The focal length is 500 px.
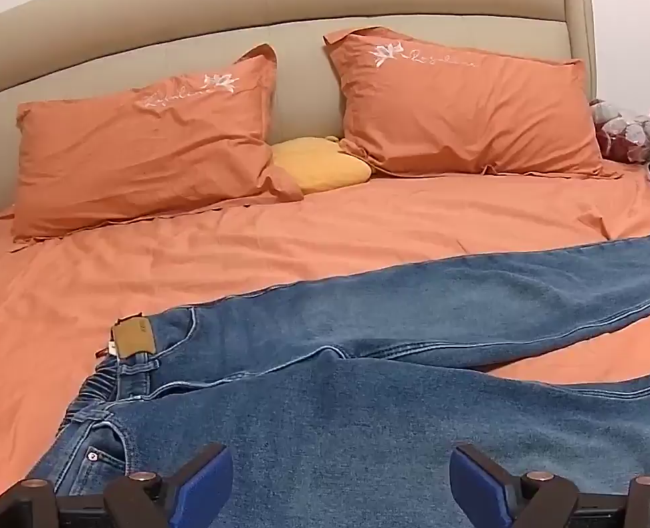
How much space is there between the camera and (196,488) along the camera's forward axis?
0.100 metres

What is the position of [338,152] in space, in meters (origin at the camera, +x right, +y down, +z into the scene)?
(0.030, -0.254, 1.121)

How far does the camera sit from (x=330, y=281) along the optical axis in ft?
2.225

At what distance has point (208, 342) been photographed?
0.586 m

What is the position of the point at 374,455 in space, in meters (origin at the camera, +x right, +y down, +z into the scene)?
(0.042, 0.159, 0.396)

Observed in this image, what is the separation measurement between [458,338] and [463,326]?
0.143 ft

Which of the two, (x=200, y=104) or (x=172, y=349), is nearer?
(x=172, y=349)

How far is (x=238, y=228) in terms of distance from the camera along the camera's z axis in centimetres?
91.4

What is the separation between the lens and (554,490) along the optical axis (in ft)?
0.271

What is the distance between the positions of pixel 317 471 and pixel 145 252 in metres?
0.616

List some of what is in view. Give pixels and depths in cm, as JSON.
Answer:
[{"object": "yellow cushion", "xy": [319, 162], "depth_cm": 109.8}]

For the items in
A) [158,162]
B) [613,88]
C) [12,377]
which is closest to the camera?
[12,377]

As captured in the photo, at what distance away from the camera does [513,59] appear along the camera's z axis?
118.6 cm

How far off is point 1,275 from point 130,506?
98.2 cm

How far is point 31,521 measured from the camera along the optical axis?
7.0 cm

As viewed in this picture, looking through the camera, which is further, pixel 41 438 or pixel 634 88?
pixel 634 88

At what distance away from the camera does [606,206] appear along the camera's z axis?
0.906 meters

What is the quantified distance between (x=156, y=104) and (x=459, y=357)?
34.55 inches
